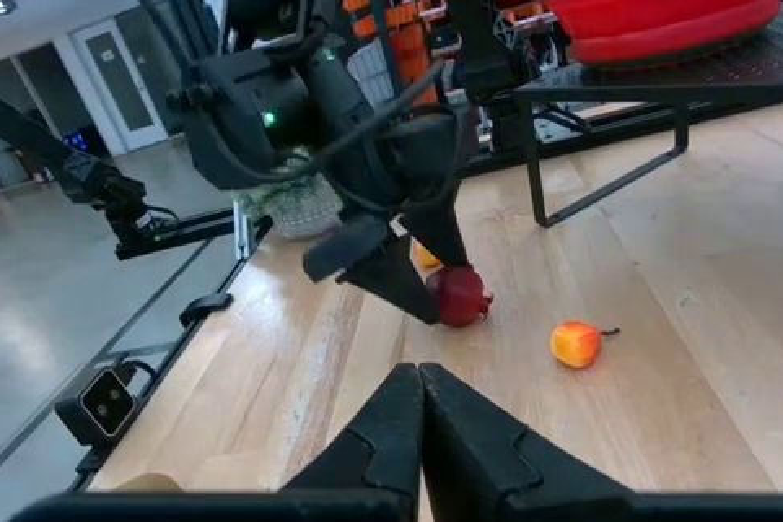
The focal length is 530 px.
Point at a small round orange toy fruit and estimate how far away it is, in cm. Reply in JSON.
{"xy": [577, 340], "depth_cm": 33.1}
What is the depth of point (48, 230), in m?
5.129
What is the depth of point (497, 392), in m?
0.344
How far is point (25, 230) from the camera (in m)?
5.437
